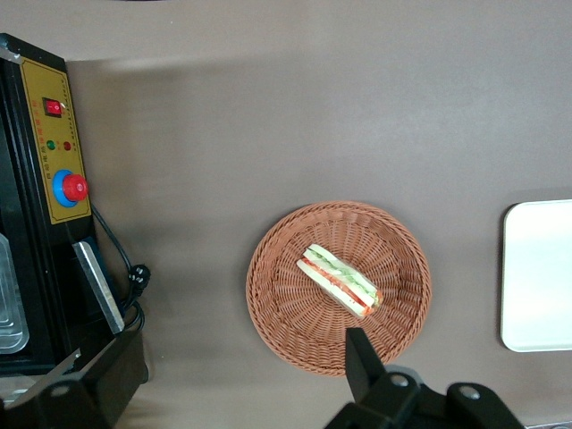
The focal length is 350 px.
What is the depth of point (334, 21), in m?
0.533
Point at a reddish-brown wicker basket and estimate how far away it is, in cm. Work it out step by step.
Pixel: (298, 321)
Endpoints: (249, 311), (426, 261)
Span in pixels = √((426 − 249)² + (311 − 261)²) = 184 px
Actual span ≈ 29.1 cm
Depth = focal length × actual span ÷ span in pixels = 350 × 29.1 ÷ 184 = 55.4 cm
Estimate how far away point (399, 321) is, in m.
0.575
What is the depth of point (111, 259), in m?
0.607
